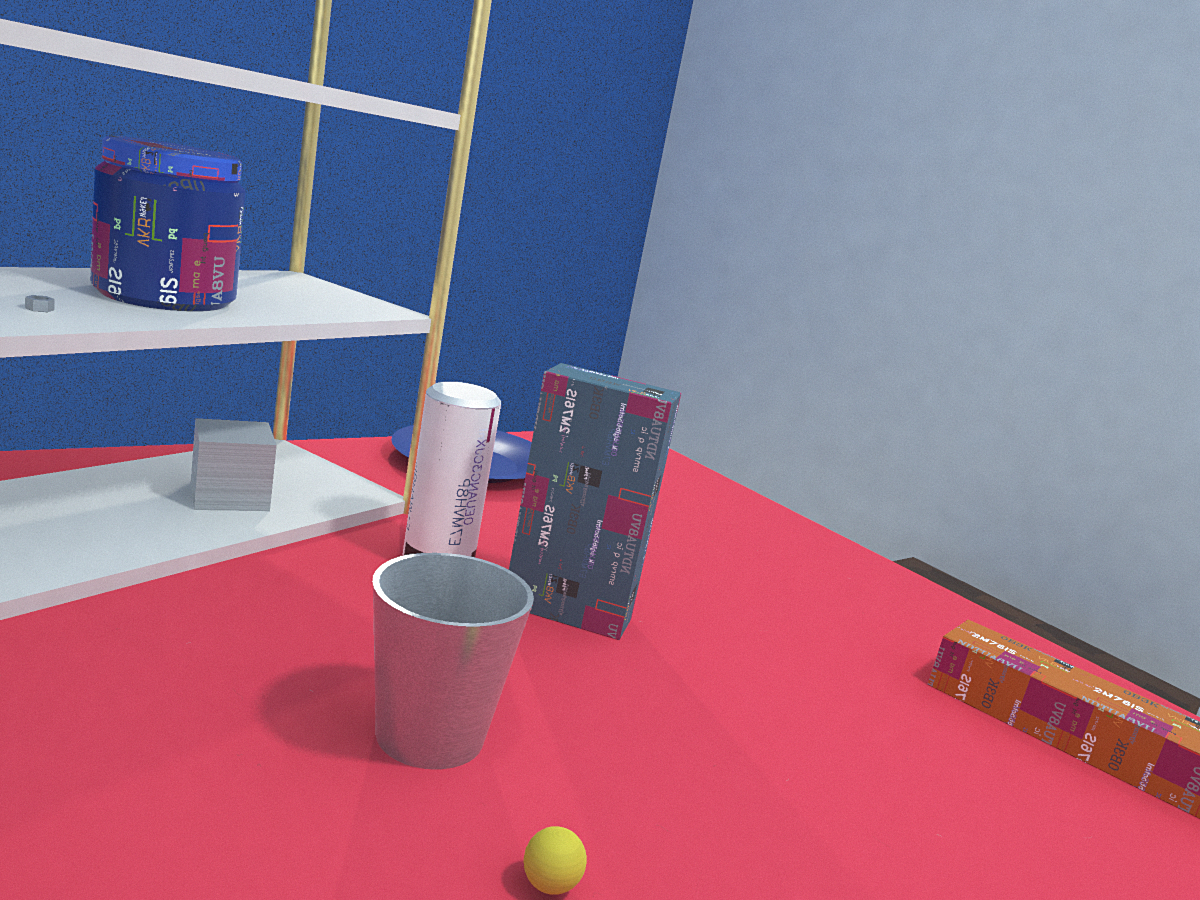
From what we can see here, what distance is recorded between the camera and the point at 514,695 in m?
0.58

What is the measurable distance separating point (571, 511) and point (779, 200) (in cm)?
307.6

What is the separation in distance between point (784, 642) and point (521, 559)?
0.20 m

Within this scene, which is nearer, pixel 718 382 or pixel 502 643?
pixel 502 643

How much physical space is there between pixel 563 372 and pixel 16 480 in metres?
0.40

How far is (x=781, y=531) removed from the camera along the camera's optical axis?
95.0cm

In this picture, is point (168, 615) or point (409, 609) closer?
point (409, 609)

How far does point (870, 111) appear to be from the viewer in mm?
3247

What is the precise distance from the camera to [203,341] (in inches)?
23.87

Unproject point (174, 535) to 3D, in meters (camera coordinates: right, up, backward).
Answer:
(-0.289, -0.058, -0.672)

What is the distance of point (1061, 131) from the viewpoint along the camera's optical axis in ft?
9.31

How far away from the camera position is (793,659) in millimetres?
697

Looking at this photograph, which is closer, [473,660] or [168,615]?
[473,660]

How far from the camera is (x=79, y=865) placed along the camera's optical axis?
40.0 centimetres

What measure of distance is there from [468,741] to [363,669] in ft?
0.34

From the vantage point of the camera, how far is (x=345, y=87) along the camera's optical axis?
2.88 metres

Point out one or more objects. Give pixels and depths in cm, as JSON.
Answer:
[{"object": "can", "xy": [452, 469], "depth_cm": 68.6}, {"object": "jar", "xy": [166, 225], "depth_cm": 60.8}]

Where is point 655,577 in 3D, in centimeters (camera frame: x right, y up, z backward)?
(4.4, -10.2, -78.8)
